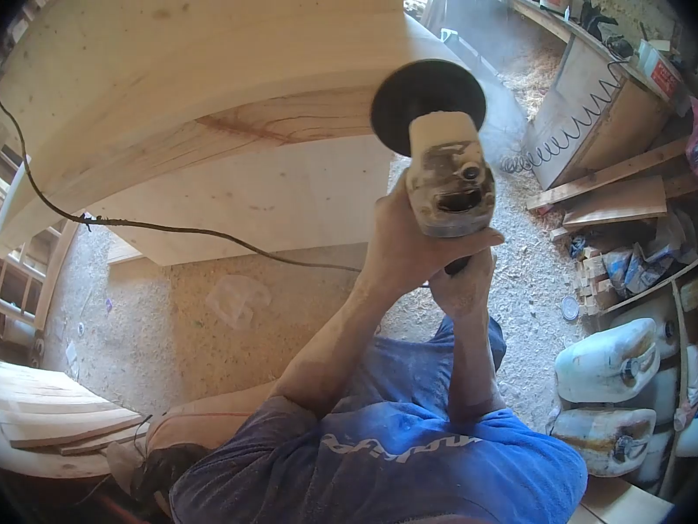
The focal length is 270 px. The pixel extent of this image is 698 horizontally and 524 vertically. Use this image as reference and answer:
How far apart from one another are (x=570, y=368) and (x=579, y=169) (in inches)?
32.91

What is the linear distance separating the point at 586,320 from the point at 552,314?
0.723 feet

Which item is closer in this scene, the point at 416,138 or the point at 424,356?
the point at 416,138

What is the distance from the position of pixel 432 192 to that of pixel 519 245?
103.0cm

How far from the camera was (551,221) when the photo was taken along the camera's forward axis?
3.169 feet

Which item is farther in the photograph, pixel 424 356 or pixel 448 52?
pixel 424 356

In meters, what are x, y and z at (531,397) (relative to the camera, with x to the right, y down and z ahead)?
(0.715, 0.533, 0.763)

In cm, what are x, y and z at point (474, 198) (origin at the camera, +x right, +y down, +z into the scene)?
(10.0, -5.0, 19.2)

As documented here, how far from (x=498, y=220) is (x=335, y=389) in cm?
103.7

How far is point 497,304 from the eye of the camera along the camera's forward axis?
2.992 feet

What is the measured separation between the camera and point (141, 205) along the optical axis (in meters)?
0.602

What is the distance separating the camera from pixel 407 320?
3.101 feet

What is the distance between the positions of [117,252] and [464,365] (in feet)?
5.179

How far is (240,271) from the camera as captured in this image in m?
1.040

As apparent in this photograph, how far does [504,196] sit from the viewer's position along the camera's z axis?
1.080 metres

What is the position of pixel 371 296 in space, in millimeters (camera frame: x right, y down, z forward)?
(22, 34, 266)

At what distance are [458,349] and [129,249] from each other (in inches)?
57.28

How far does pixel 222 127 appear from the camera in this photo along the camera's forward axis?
210mm

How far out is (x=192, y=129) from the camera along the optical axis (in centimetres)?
20.4

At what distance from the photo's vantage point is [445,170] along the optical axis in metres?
0.178
